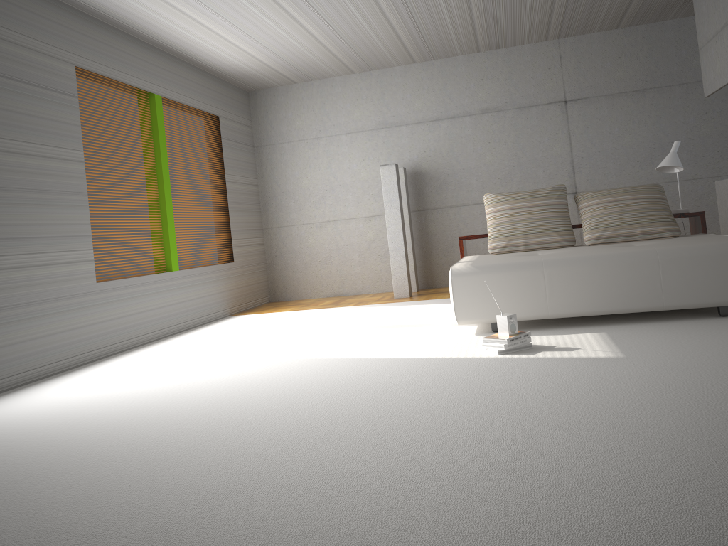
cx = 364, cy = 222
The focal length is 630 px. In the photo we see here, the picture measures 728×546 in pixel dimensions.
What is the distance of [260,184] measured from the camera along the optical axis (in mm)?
9311

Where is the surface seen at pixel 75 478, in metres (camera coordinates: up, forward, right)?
(-1.00, 2.46, -1.13)

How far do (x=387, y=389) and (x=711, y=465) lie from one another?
5.55 ft

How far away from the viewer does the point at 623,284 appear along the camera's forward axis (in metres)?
4.41

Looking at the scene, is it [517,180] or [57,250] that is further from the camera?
[517,180]

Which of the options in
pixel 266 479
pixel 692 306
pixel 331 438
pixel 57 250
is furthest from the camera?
pixel 57 250

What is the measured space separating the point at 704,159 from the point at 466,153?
2984mm

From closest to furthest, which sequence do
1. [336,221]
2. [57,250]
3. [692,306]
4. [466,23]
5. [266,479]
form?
[266,479] < [692,306] < [57,250] < [466,23] < [336,221]

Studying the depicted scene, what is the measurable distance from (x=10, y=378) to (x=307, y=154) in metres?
5.38

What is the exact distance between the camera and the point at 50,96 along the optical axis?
5.22 m

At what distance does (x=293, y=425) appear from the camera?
2858mm

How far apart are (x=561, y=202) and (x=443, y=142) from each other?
2.99 meters

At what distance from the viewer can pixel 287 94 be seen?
30.2 feet

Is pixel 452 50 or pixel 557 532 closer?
pixel 557 532

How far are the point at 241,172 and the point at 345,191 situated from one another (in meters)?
1.49

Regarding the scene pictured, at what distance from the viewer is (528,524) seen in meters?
1.70

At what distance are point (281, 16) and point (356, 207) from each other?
10.7 feet

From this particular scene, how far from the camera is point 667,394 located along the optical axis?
2.71m

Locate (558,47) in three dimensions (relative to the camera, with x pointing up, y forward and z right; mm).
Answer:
(2323, 8322, 2575)

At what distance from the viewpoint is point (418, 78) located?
876 cm

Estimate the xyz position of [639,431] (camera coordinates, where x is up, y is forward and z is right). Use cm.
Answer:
(-77, 231, 101)

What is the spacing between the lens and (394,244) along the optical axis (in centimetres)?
788

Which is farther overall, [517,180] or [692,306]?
[517,180]
